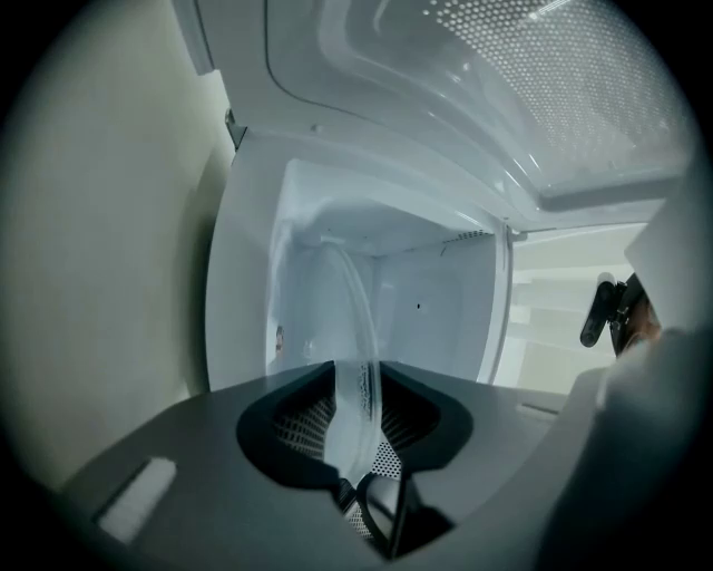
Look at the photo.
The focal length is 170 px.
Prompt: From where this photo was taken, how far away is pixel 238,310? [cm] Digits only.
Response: 6.6

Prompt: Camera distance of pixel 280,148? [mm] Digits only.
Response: 67

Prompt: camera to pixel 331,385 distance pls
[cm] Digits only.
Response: 9.5

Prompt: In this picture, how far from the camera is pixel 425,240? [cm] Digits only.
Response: 20.2

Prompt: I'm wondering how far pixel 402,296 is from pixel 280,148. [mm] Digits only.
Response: 259

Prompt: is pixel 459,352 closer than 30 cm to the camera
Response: Yep.

